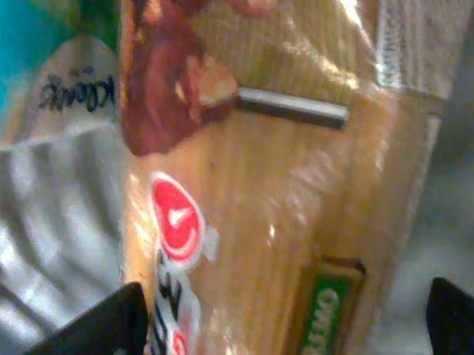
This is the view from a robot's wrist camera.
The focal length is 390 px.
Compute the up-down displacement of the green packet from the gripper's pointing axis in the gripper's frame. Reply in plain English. Looks like 67 millimeters up.
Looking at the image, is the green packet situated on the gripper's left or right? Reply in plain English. Left, I think.
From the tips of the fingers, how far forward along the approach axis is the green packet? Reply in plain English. Roughly 6 millimeters.
